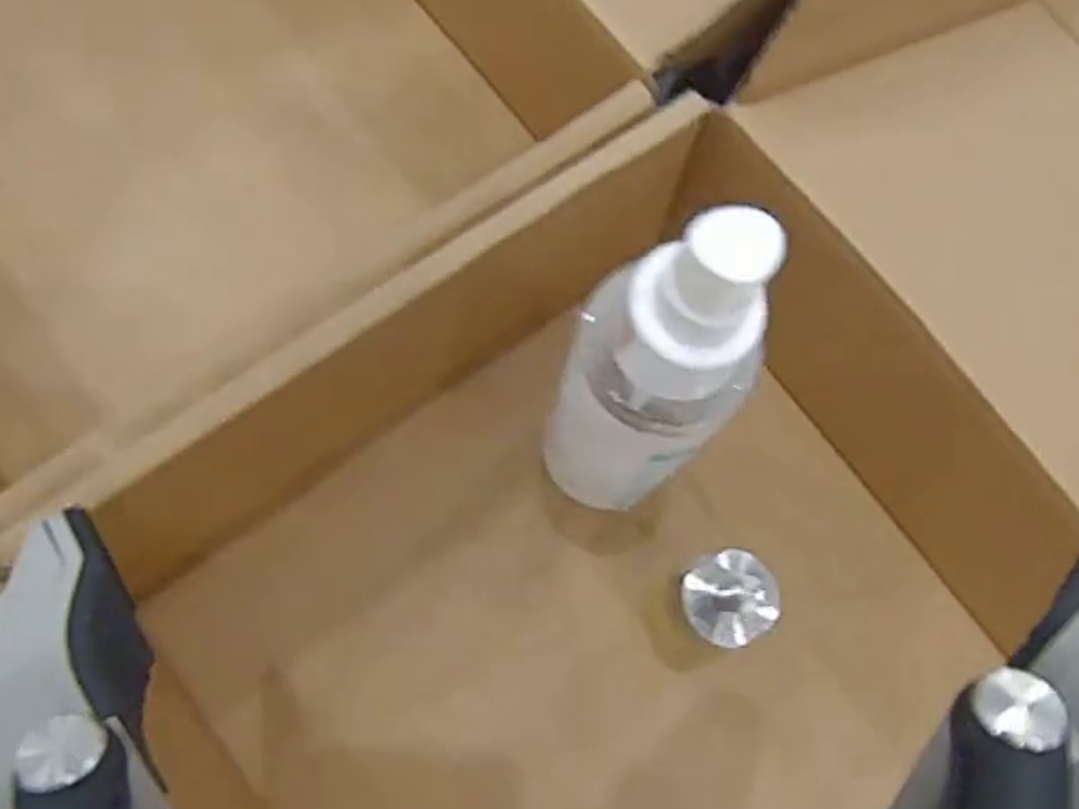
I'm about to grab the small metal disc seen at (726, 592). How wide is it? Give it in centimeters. About 3.0 cm
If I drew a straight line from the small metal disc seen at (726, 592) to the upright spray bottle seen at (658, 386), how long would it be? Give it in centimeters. About 10.9 cm
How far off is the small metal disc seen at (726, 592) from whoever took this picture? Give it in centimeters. About 25.8 cm
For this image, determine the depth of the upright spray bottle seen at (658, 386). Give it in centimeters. About 16.8 cm
